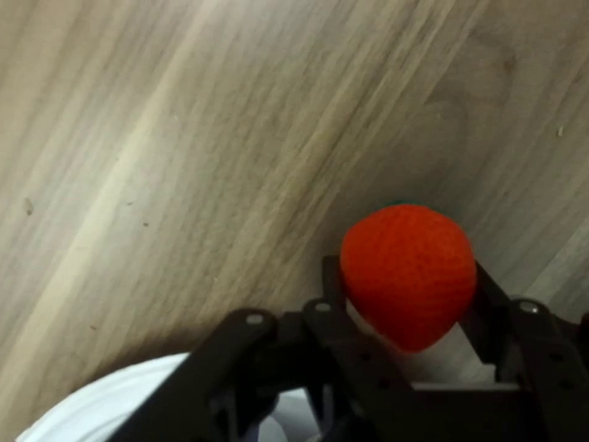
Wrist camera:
1. From the camera, how far is the spot at pixel (x=8, y=272) (m)? A rough figure will do. Use a full sentence.
In this image, the depth of the spot at pixel (x=8, y=272) is roughly 0.17 m.
2. From the camera, how far is the rounded orange-red plushie at (x=408, y=276) (m)? A rough figure will do. Use a full sentence.
In this image, the depth of the rounded orange-red plushie at (x=408, y=276) is roughly 0.14 m.
3. From the camera, how far is the spot at pixel (x=532, y=24) (m)? A rough figure will do. Use a full sentence.
In this image, the depth of the spot at pixel (x=532, y=24) is roughly 0.15 m.
4. From the camera, how far is the spot at pixel (x=523, y=160) (m)? A rough figure will do. Use a full sentence.
In this image, the depth of the spot at pixel (x=523, y=160) is roughly 0.16 m.
5. From the camera, how far is the spot at pixel (x=80, y=25) (m)? A rough figure will do. Use a full sentence.
In this image, the depth of the spot at pixel (x=80, y=25) is roughly 0.15 m.
6. From the camera, how far is the spot at pixel (x=489, y=71) (m)? A rough figure will do. Use a full sentence.
In this image, the depth of the spot at pixel (x=489, y=71) is roughly 0.15 m.
